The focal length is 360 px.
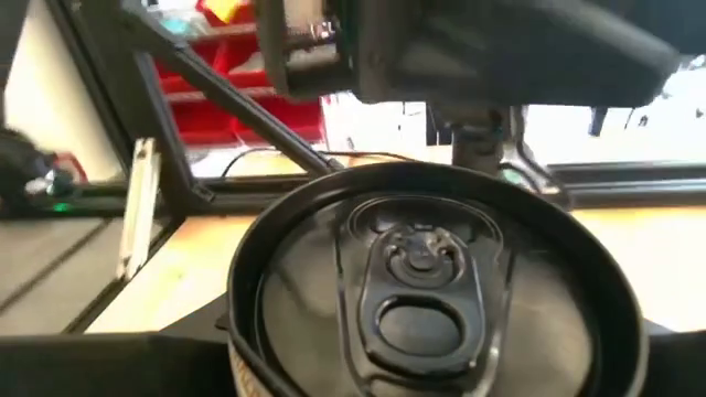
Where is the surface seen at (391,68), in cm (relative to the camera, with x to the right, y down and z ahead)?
(0.9, -3.7, 10.2)

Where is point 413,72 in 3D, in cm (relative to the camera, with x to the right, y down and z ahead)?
(1.5, -3.5, 10.0)

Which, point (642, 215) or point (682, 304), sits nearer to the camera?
point (682, 304)

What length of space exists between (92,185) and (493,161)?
1.785 ft

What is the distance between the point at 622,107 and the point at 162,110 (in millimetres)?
430

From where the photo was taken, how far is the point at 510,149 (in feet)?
1.13

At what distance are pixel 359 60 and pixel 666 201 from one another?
0.41 metres

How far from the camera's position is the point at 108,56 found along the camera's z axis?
354mm

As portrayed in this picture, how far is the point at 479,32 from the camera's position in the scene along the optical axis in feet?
0.27

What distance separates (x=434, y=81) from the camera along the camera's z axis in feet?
0.32

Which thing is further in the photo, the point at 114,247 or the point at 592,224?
the point at 114,247

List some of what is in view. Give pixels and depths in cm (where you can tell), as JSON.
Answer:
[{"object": "held can", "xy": [425, 292]}, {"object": "black frame rail", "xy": [238, 110], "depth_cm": 36.8}]

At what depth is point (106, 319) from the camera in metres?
0.32

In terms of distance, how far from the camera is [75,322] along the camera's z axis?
31.8 centimetres

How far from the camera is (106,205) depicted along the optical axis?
479 mm

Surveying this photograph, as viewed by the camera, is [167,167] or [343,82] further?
[167,167]

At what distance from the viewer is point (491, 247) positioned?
0.09m

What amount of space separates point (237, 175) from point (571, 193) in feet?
1.32
